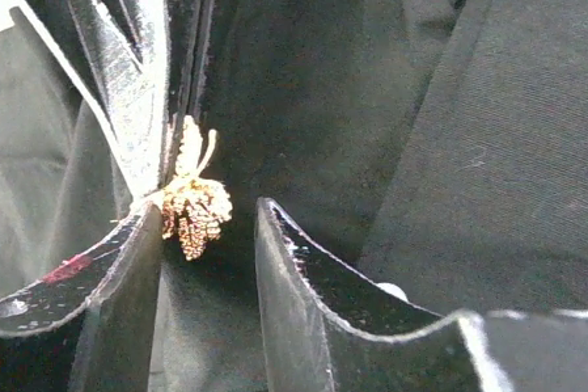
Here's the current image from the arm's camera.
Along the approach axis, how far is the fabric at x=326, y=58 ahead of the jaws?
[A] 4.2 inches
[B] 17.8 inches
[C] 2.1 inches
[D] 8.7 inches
[C]
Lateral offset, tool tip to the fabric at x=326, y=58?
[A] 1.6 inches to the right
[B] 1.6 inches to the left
[A]
